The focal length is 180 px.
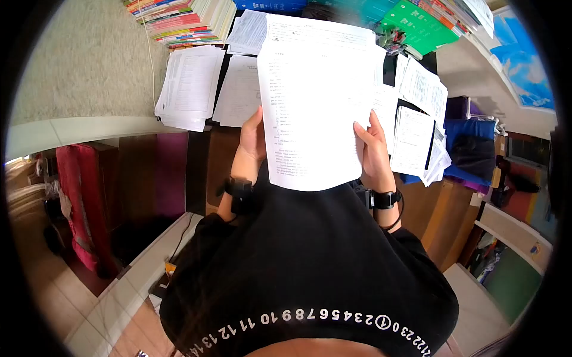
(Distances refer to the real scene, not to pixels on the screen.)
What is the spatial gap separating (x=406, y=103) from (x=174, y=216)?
2.01 m

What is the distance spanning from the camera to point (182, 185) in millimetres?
1508

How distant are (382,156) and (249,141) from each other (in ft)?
0.81

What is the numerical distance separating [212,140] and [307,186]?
4.372 feet

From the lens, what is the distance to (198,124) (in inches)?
25.92

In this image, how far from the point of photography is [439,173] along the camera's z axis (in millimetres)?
961

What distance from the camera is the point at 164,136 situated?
1449 millimetres

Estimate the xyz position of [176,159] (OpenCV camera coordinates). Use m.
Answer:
(-0.982, -0.122, 1.471)

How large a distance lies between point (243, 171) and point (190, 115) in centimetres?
45.9

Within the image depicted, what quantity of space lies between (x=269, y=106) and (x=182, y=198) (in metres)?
1.62

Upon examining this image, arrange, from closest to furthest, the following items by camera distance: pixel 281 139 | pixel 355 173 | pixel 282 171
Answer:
pixel 281 139 → pixel 282 171 → pixel 355 173

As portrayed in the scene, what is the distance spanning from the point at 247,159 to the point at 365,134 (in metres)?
0.23

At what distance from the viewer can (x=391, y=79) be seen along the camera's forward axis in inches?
24.54

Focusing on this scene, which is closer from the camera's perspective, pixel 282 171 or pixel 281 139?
pixel 281 139

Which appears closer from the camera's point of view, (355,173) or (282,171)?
(282,171)

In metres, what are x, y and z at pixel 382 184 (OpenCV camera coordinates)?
(0.195, 0.023, 0.321)

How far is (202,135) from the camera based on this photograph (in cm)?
144.7

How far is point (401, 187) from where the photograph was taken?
1.45 metres

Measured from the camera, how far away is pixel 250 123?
11.77 inches

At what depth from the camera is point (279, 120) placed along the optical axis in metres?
0.27

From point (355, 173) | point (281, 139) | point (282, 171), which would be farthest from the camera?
point (355, 173)

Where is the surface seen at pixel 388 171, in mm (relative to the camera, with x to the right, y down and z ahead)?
(202, -2, 311)
